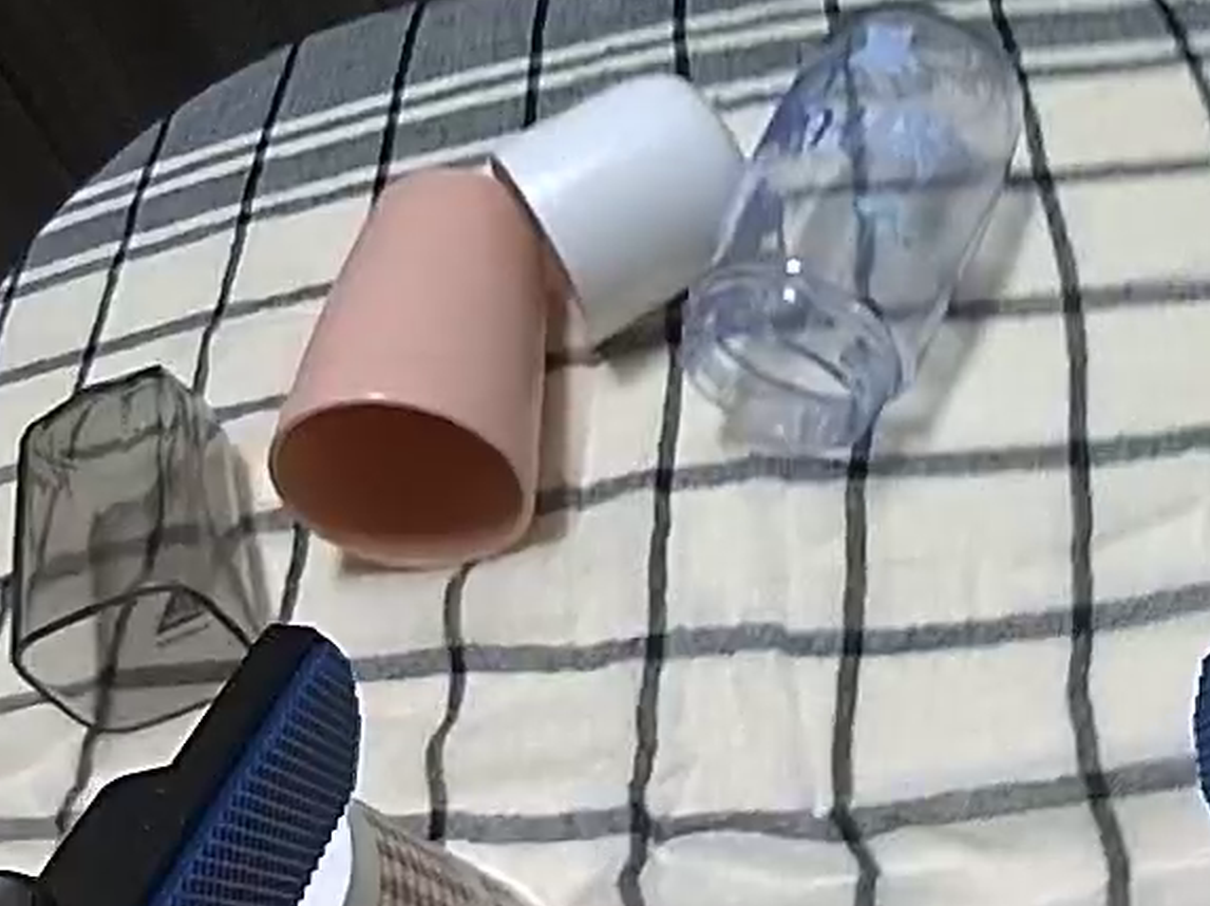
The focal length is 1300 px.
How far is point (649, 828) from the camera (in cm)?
30.0
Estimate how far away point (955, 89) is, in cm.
36.3
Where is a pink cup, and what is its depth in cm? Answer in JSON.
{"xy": [421, 463], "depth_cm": 37.2}
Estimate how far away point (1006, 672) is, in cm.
31.1
